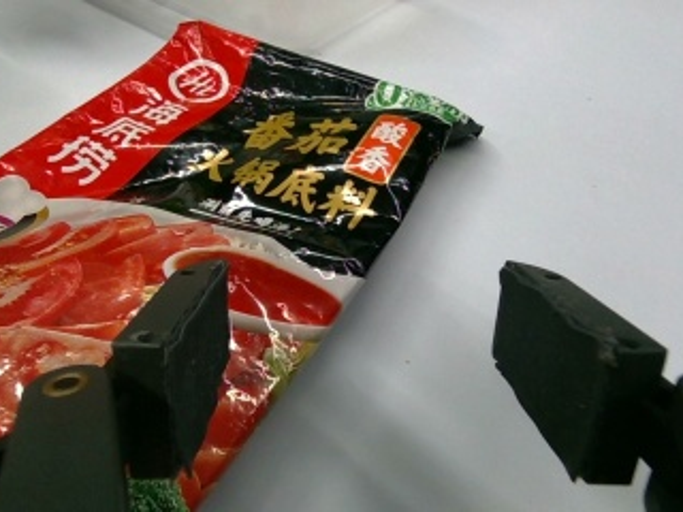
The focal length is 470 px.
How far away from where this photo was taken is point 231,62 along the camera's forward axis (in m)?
0.208

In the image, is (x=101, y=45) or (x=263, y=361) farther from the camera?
(x=101, y=45)

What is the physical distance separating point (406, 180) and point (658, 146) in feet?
0.429

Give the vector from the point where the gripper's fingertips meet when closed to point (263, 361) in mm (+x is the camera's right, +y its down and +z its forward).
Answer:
(-23, 21, 7)

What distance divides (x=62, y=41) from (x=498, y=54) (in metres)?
0.261

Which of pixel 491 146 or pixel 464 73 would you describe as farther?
pixel 464 73

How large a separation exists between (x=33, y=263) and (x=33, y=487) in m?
0.101

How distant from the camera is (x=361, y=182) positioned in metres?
0.160

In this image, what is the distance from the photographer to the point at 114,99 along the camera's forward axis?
0.190 m

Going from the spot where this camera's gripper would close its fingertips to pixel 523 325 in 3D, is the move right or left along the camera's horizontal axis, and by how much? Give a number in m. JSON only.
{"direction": "right", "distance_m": 0.032}

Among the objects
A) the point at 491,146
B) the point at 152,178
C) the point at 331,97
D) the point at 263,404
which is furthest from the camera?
the point at 491,146

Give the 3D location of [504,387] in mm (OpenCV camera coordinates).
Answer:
(50, 40, 144)

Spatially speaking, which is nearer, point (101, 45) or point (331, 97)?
point (331, 97)

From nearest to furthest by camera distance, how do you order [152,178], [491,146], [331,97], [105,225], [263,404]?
[263,404], [105,225], [152,178], [331,97], [491,146]

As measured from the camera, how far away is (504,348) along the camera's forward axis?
9.8cm

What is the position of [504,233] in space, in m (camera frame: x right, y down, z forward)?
(0.062, -0.009, 0.182)

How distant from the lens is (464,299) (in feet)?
0.535

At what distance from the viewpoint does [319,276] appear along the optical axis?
5.35 inches

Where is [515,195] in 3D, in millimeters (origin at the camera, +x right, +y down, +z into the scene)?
(71, -25, 194)

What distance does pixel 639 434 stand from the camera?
0.232ft

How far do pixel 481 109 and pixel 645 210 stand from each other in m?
0.085

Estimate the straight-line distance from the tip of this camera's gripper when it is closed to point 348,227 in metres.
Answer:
0.041

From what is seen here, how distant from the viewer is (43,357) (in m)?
0.105

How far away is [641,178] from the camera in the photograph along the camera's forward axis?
0.655 ft

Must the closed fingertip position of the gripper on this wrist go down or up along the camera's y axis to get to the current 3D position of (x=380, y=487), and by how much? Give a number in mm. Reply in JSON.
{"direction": "down", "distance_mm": 57}

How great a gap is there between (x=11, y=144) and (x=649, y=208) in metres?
0.290
